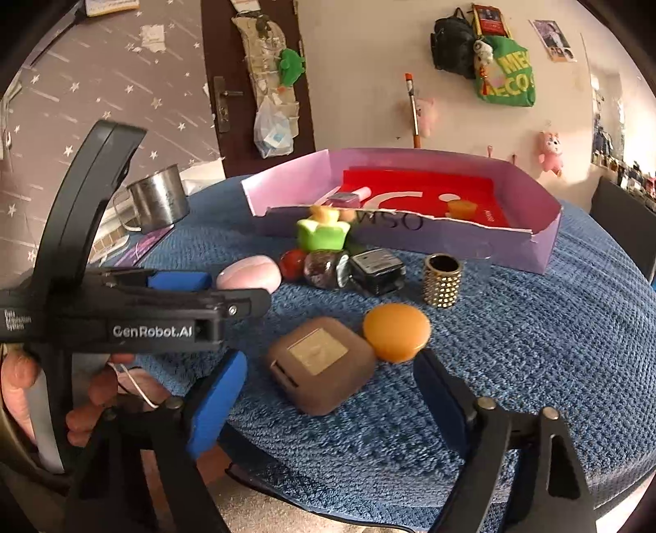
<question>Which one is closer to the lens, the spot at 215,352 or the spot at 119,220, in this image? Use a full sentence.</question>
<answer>Of the spot at 215,352 and the spot at 119,220, the camera is closer to the spot at 215,352.</answer>
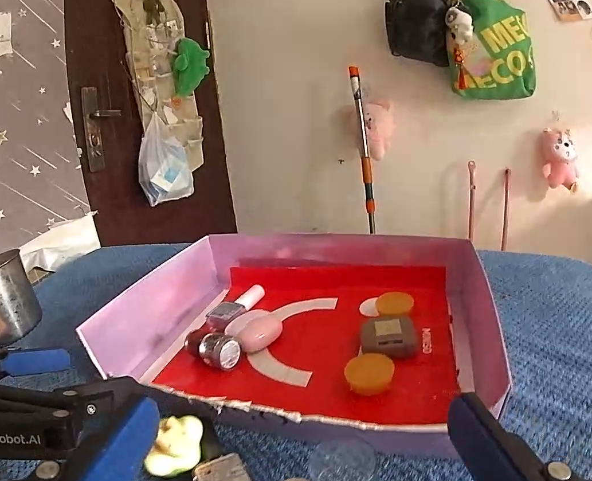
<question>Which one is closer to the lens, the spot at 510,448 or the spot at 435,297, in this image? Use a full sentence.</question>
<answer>Of the spot at 510,448 and the spot at 435,297, the camera is closer to the spot at 510,448.</answer>
